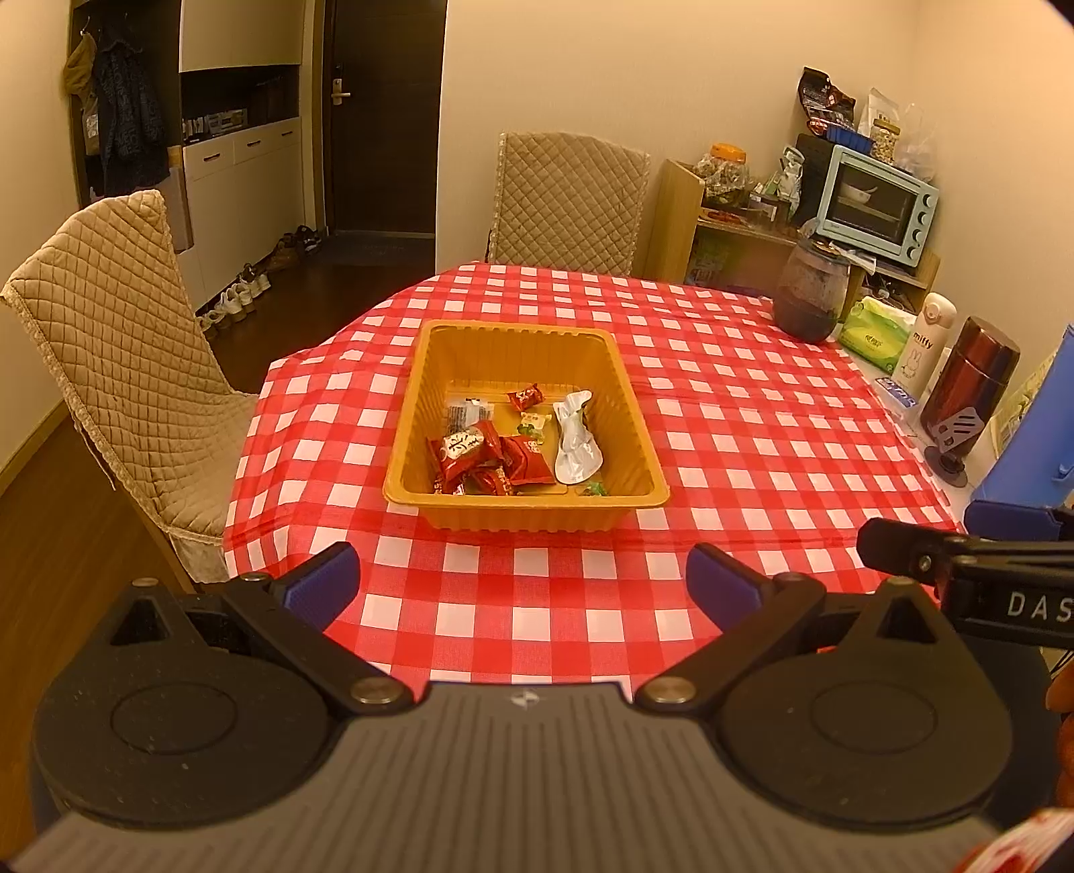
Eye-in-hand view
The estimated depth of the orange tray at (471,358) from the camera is 57.5cm.
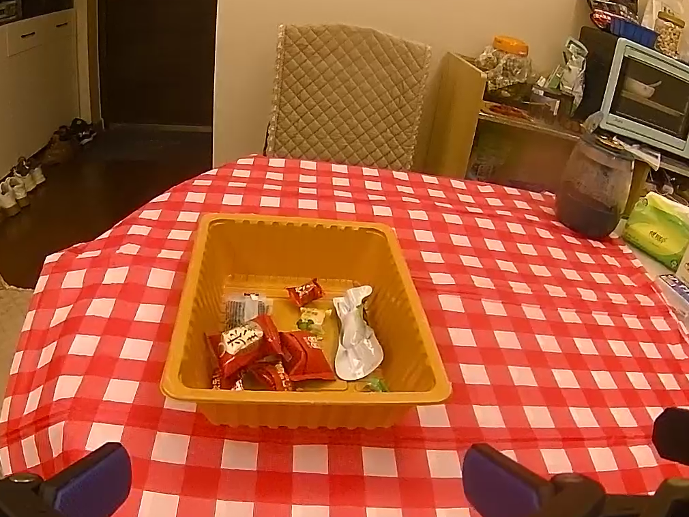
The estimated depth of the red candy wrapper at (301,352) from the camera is 45.7cm.
